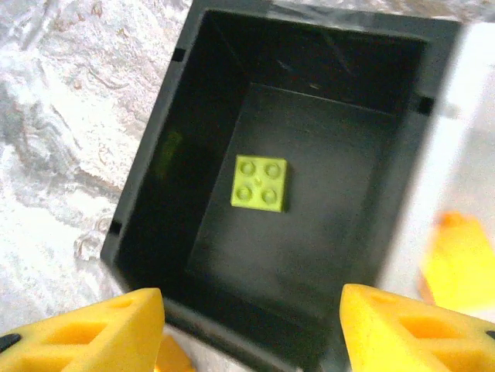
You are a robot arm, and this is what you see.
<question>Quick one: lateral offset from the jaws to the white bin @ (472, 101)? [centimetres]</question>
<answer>That's 8 centimetres right.</answer>
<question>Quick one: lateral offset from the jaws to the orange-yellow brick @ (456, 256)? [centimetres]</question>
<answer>That's 10 centimetres right.</answer>
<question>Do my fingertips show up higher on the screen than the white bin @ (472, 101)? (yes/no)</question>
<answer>No.</answer>
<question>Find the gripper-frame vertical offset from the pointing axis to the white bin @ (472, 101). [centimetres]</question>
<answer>You'd move 5 centimetres up.</answer>
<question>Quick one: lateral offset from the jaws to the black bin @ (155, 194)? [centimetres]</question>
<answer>That's 5 centimetres left.</answer>
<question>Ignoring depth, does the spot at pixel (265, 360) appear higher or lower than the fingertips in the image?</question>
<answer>The spot at pixel (265, 360) is lower in the image.</answer>
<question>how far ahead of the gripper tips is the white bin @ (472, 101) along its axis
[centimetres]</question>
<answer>About 4 centimetres along the axis.</answer>
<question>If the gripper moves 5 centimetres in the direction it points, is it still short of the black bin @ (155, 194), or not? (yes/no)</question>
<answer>Yes</answer>
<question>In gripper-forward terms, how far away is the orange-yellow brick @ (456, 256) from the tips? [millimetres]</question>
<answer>The orange-yellow brick @ (456, 256): 41 millimetres.</answer>
